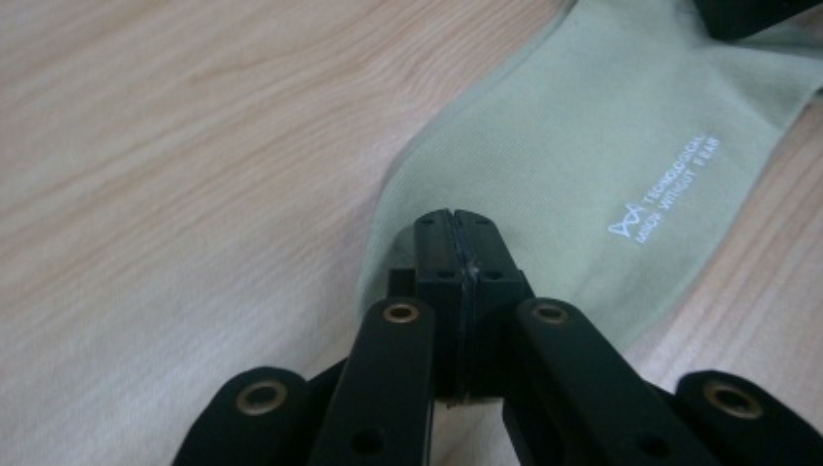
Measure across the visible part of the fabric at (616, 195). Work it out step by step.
True size ≈ 9.0 cm
Opposite edges: (463, 97), (710, 255)
Apparent size = sqrt((710 - 463)^2 + (255 - 97)^2) = 293 px
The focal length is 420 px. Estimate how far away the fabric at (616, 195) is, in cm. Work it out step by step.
Distance from the camera = focal length * true size / apparent size = 420 * 9.0 / 293 = 12.9 cm
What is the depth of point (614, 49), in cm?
14.7
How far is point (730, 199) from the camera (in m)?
0.130
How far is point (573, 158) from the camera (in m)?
0.116
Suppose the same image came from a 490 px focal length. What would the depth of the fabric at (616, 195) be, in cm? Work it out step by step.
Distance from the camera = focal length * true size / apparent size = 490 * 9.0 / 293 = 15.1 cm
